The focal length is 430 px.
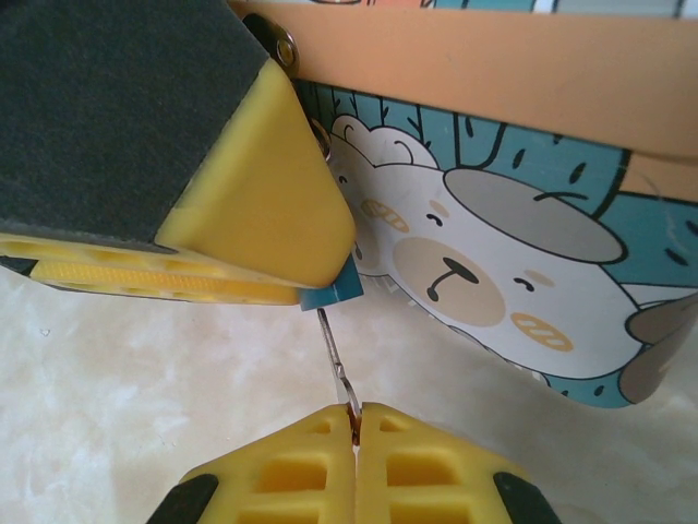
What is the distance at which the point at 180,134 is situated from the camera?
0.062m

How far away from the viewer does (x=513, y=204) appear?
2.74 inches

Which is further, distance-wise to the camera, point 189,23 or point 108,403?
point 108,403

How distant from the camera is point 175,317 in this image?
0.633 ft

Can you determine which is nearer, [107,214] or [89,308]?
[107,214]

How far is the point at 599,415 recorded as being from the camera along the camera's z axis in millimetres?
125

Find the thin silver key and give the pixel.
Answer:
(335, 358)

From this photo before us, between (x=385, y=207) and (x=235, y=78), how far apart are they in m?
0.042

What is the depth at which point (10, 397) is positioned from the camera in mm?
197

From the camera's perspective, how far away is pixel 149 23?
0.198 feet

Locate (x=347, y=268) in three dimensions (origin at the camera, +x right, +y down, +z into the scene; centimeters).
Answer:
(0.0, 0.0, 9.5)

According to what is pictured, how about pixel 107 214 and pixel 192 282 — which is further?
pixel 192 282

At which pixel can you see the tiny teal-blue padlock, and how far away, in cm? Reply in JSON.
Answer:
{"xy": [335, 293], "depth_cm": 9.4}

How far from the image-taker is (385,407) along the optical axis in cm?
8.8

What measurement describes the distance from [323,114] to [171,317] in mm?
141

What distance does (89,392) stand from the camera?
0.185 m

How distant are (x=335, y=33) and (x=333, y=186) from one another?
26mm

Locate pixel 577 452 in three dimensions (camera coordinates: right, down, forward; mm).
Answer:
(66, 54, 122)

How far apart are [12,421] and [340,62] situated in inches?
8.46
